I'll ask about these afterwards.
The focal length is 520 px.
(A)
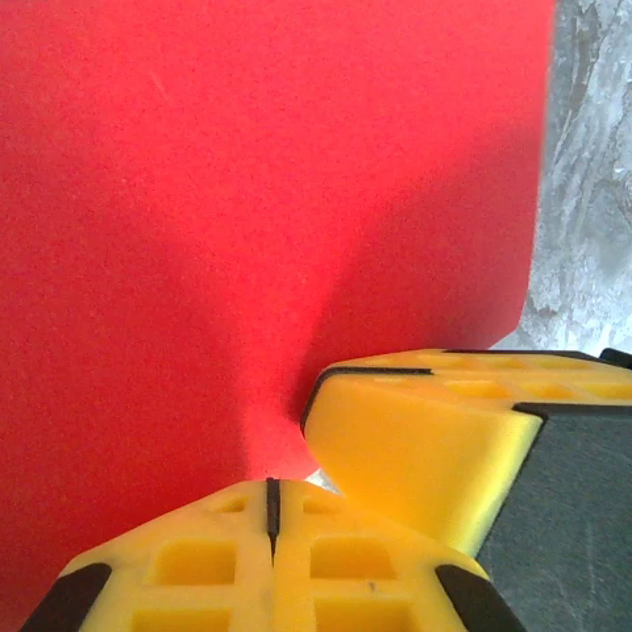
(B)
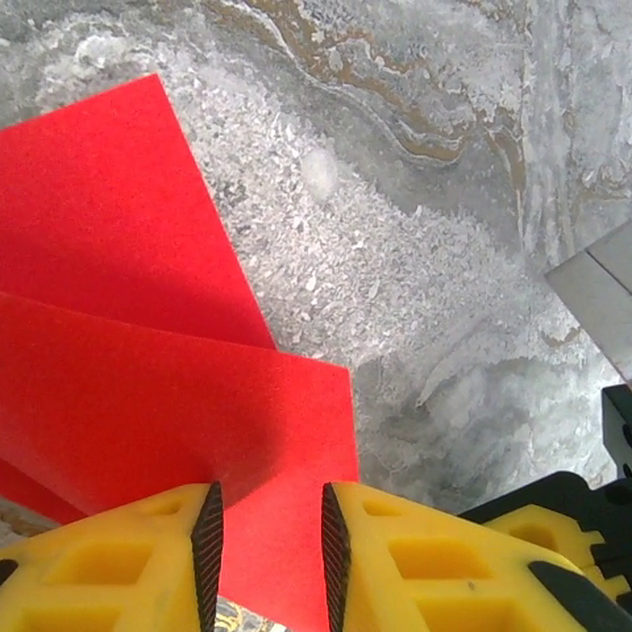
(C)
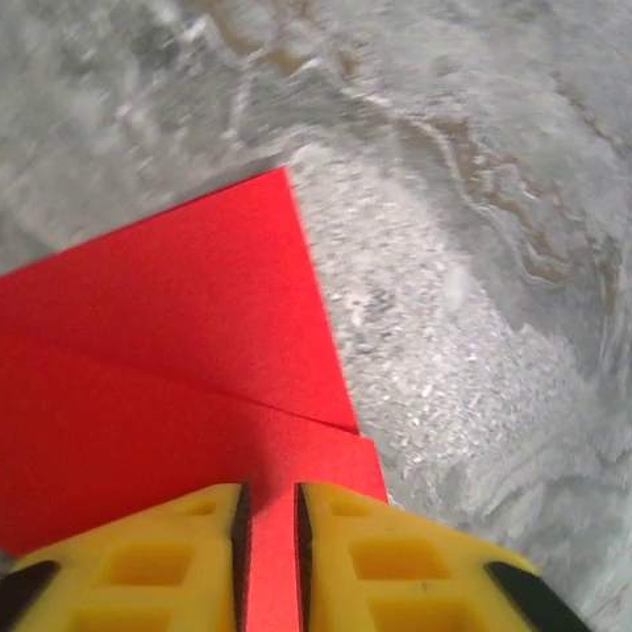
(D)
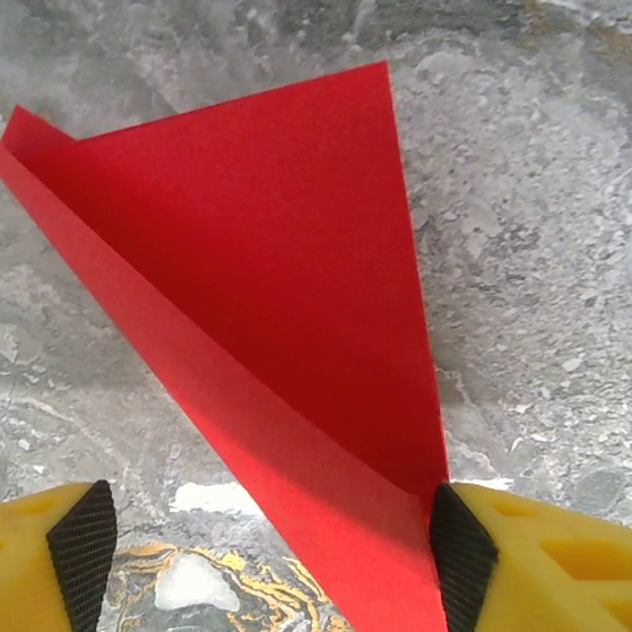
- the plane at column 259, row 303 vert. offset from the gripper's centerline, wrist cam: Up by 2.9 centimetres.
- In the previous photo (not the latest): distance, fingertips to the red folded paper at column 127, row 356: 4.0 centimetres.
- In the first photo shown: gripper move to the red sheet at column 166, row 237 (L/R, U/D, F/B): Left by 1.7 centimetres; up by 4.8 centimetres; forward by 0.9 centimetres.
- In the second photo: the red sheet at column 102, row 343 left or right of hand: Left.
